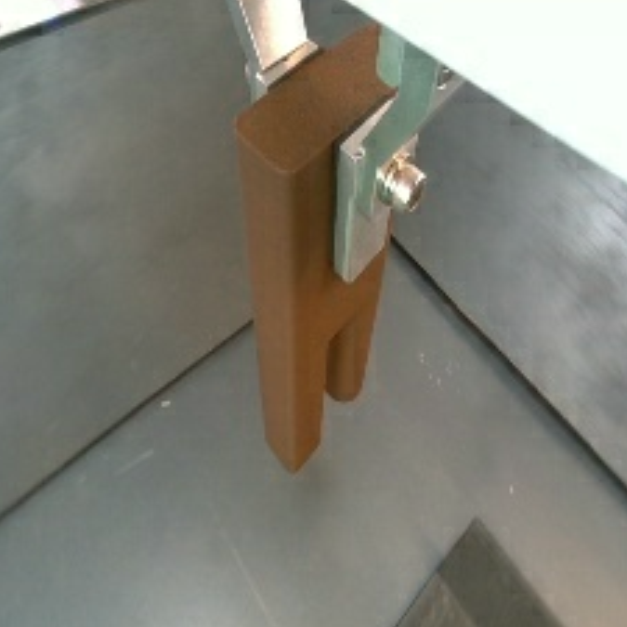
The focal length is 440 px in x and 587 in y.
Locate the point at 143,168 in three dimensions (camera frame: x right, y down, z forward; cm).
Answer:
(-12.8, -8.2, 32.2)

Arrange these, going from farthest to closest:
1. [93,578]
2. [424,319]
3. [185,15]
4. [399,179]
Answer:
[424,319], [185,15], [93,578], [399,179]

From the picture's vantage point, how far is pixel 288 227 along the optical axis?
12.9cm

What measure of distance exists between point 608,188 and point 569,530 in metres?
0.202

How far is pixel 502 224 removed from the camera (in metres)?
0.386

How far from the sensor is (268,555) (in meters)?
0.301

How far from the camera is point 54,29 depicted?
28.8 cm

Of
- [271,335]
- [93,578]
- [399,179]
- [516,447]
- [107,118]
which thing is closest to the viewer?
[399,179]

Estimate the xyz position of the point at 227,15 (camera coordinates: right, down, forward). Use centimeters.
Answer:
(-7.0, -18.1, 34.5)

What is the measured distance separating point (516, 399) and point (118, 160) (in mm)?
350

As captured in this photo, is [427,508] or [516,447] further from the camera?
[516,447]

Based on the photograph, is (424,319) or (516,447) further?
(424,319)

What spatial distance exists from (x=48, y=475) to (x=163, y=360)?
0.325 feet

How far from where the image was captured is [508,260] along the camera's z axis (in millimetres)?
382

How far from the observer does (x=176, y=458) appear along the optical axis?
1.075ft

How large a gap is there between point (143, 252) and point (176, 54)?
0.385ft

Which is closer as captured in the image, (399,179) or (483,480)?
(399,179)

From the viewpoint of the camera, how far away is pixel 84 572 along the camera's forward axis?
28.7 cm

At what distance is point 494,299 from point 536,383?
0.062 m

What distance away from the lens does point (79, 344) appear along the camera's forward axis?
0.309m

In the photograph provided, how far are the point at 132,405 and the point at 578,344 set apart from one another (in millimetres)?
355

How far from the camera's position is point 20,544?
292 mm

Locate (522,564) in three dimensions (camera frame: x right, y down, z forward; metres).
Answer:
(0.148, 0.133, 0.312)
